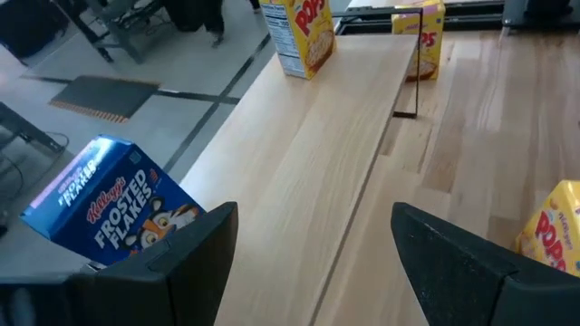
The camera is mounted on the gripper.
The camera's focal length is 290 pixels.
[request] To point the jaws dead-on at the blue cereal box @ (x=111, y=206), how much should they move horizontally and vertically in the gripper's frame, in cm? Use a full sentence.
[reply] Aligning the claw with the blue cereal box @ (x=111, y=206) in gripper coordinates takes 12.7 centimeters to the left and 3.4 centimeters down.
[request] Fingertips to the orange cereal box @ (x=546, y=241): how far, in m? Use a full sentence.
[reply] The distance from the fingertips to the orange cereal box @ (x=546, y=241) is 0.269 meters.
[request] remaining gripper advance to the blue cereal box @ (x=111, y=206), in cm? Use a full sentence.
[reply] Measured along the approach axis, the fingertips are short of the blue cereal box @ (x=111, y=206) by 7.1 centimeters.
